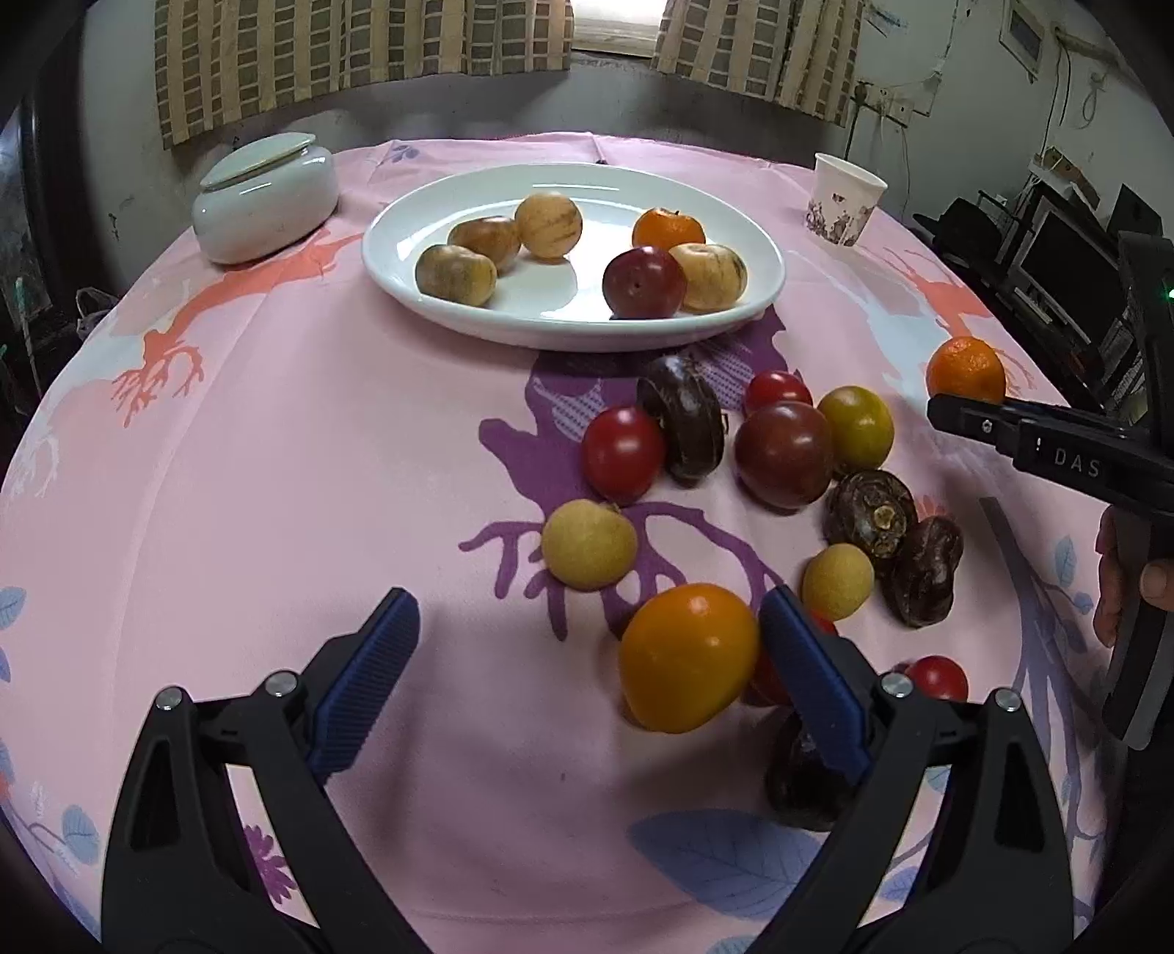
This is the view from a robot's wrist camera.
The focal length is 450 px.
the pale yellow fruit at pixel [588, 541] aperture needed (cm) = 3
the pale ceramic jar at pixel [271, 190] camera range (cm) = 23
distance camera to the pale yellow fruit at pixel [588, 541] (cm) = 13
